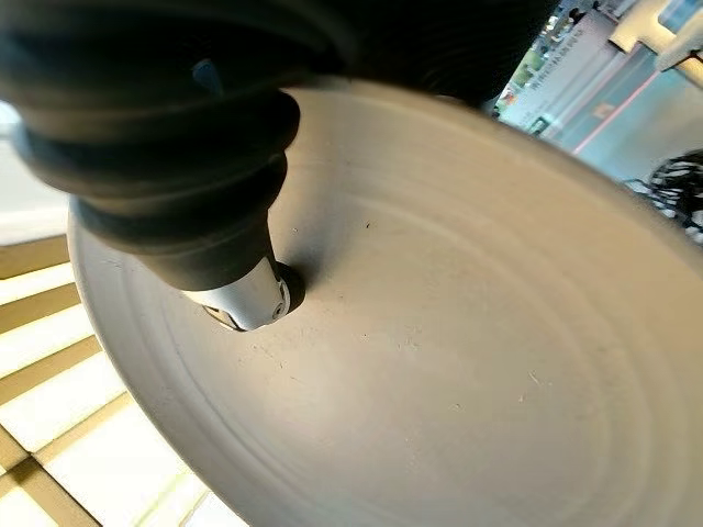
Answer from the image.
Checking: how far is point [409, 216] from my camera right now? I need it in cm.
9.1 centimetres from the camera.
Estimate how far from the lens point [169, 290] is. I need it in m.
The depth is 0.152 metres.
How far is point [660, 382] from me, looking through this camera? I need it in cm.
Around 8.2 centimetres.
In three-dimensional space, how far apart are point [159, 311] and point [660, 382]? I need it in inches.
6.8 inches or so.
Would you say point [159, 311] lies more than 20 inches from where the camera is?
nope
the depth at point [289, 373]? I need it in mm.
Roughly 149 millimetres from the viewpoint.
